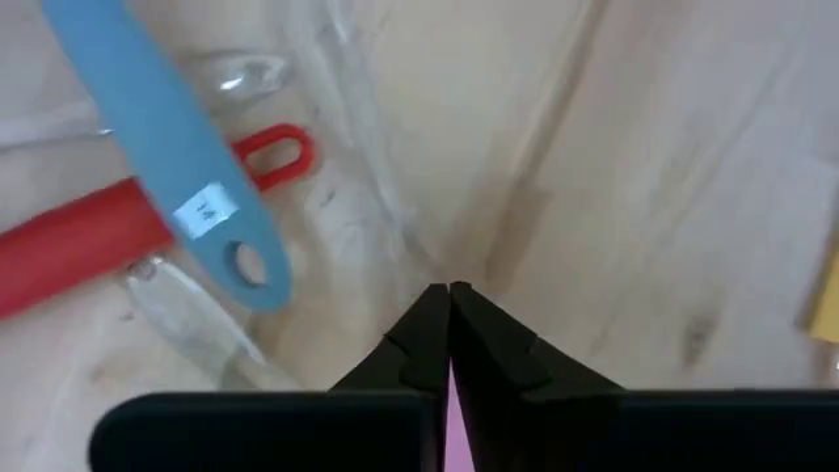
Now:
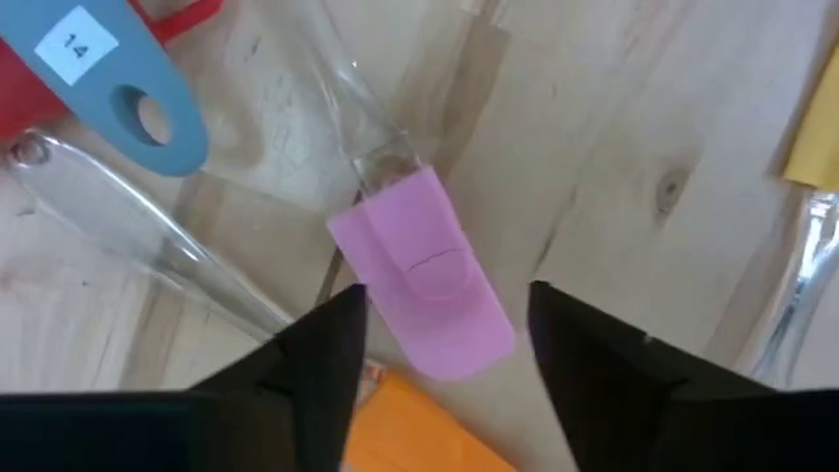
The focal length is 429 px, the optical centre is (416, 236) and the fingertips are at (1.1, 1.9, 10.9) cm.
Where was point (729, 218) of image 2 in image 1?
[759, 366]
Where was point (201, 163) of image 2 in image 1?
[285, 300]
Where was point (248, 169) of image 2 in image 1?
[315, 295]
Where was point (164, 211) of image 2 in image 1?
[239, 327]
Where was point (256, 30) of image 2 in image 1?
[333, 182]
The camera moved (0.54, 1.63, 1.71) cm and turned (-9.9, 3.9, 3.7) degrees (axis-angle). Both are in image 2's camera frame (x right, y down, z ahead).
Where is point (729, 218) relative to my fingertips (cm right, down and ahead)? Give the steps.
Match in image 1: (759, 366)
Lens distortion: small
Corrected for the turn = (759, 366) rotated by (9.9, -3.9, -3.7) degrees = (709, 265)
Disparity in y = 265 − 218 = 47 px
Pixels from centre = 265 − 236 = 29 px
Depth = (focal length × move down − pixels from centre × move ahead) / disparity = (429 × 1.63 − 29 × 1.71) / 47 = (699.27 − 49.59) / 47 = 649.68 / 47 = 13.8 cm
Right of the camera = (x − centre x) × depth / focal length = (729 − 416) × 13.8 / 429 = 10.1 cm
Down from the camera = (y − centre y) × depth / focal length = (218 − 236) × 13.8 / 429 = -0.6 cm
Offset = (right, down, depth) − fingertips = (10.1, -0.6, 13.8) − (1.1, 1.9, 10.9) = (9.0, -2.5, 2.9) cm
Between the fingers? no
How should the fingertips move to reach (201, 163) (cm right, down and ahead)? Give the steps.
Match in image 1: (285, 300)
Lens distortion: small
Corrected for the turn = (285, 300) rotated by (9.9, -3.9, -3.7) degrees = (256, 235)
Disparity in y = 235 − 163 = 72 px
Pixels from centre = 235 − 236 = -1 px
Depth = (focal length × move down − pixels from centre × move ahead) / disparity = (429 × 1.63 − (-1) × 1.71) / 72 = (699.27 − (-1.71)) / 72 = 700.98 / 72 = 9.7 cm
Right of the camera = (x − centre x) × depth / focal length = (201 − 416) × 9.7 / 429 = -4.9 cm
Down from the camera = (y − centre y) × depth / focal length = (163 − 236) × 9.7 / 429 = -1.7 cm
Offset = (right, down, depth) − fingertips = (-4.9, -1.7, 9.7) − (1.1, 1.9, 10.9) = (-6.0, -3.6, -1.2) cm
Between the fingers? no
